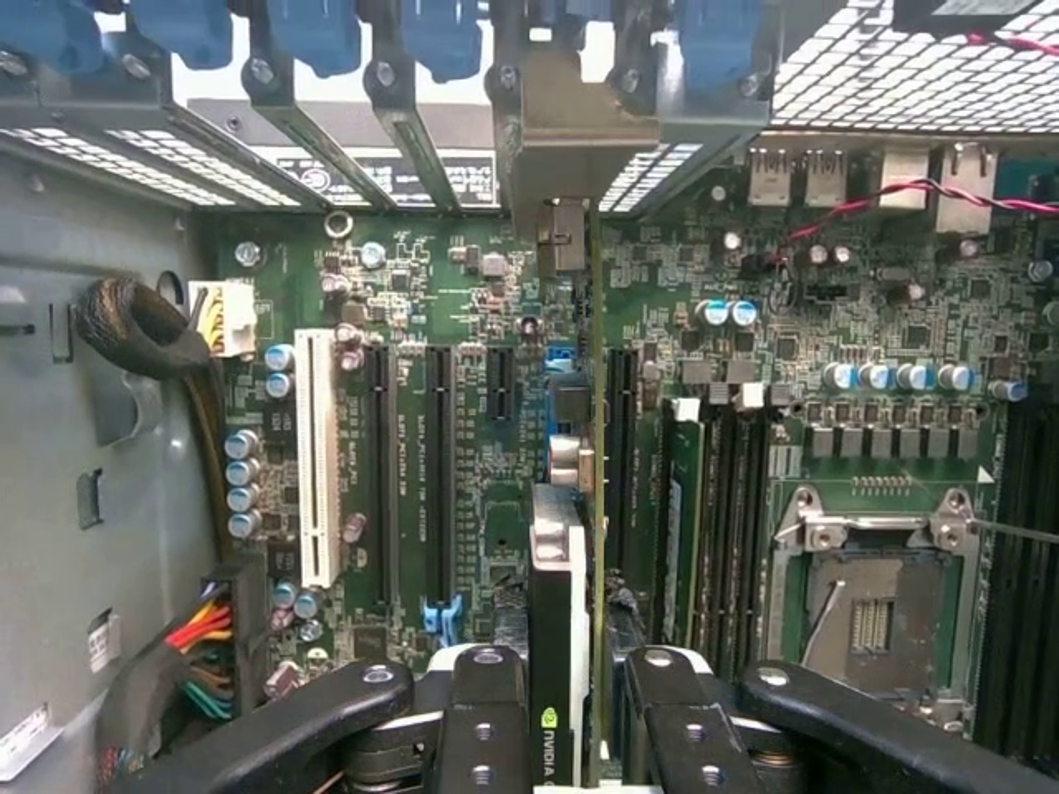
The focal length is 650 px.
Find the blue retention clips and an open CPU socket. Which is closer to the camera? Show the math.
Blue retention clips: pixel (316, 33), depth ~ 9.6 cm
Open CPU socket: pixel (869, 604), depth ~ 23.5 cm
Compare the depths: 9.6 < 23.5
Closer: blue retention clips
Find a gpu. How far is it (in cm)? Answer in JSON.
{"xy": [561, 571], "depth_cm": 12.3}
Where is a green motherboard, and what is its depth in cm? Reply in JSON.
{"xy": [449, 331], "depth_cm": 22.1}
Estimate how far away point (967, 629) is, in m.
0.238
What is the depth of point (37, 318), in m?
0.146
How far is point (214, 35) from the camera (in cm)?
9.8
